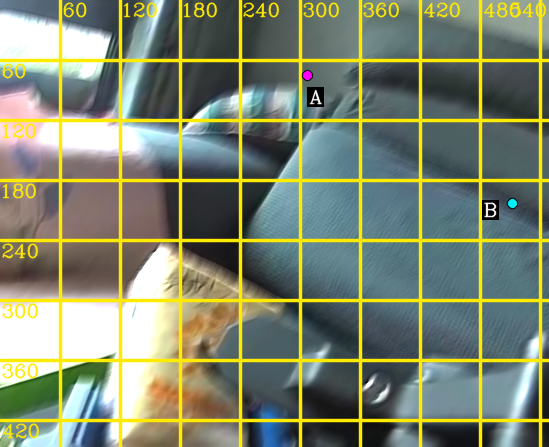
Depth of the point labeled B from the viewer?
0.806 meters

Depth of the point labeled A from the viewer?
1.352 meters

